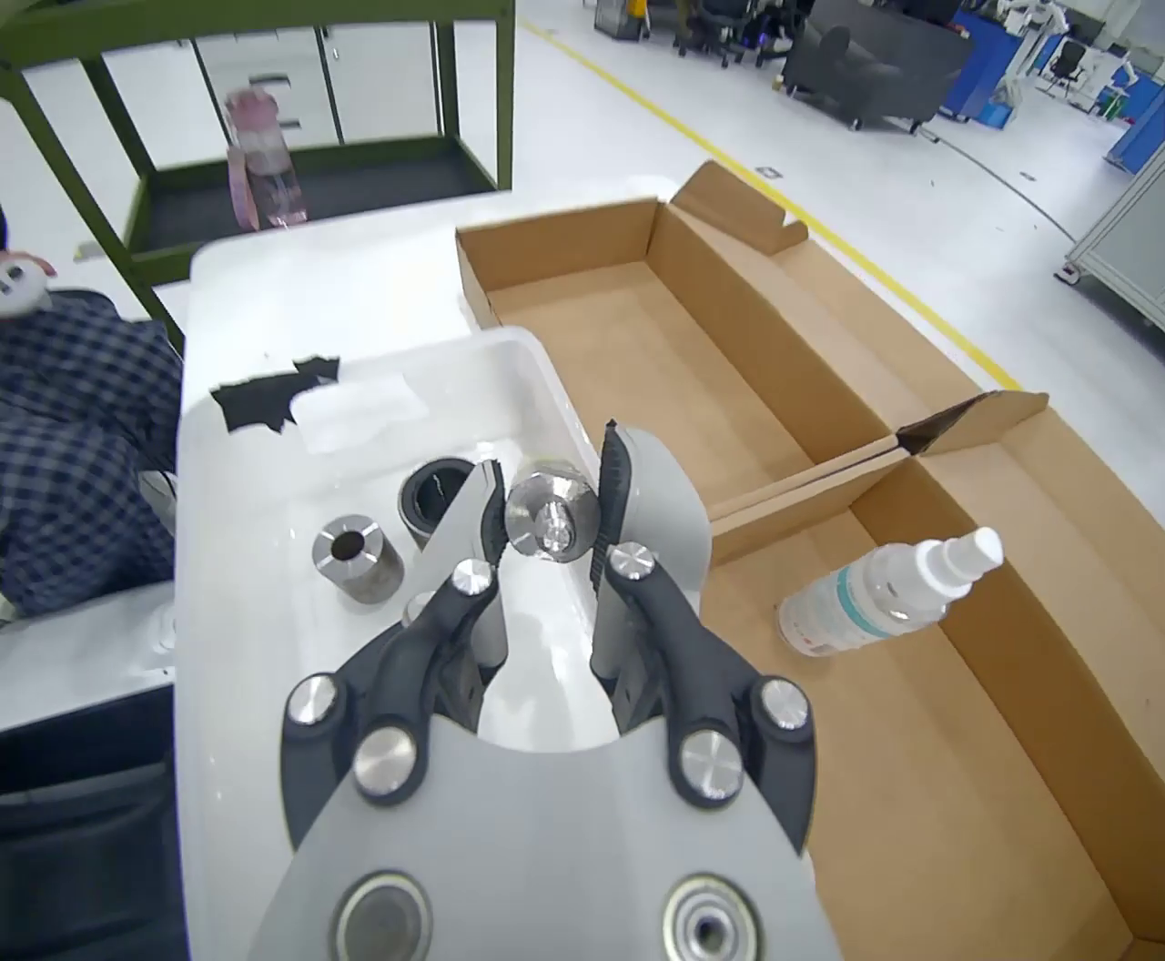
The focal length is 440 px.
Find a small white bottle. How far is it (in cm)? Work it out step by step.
Location: (899, 589)
Edges: (877, 549), (905, 632)
Size in the image = √((905 - 877)² + (632 - 549)²) = 88 px
Actual size ≈ 4.0 cm
Depth = focal length · actual size / size in the image = 440 · 4.0 / 88 = 20.0 cm
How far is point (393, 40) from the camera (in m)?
1.437
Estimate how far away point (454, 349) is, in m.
0.259
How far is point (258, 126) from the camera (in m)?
0.685
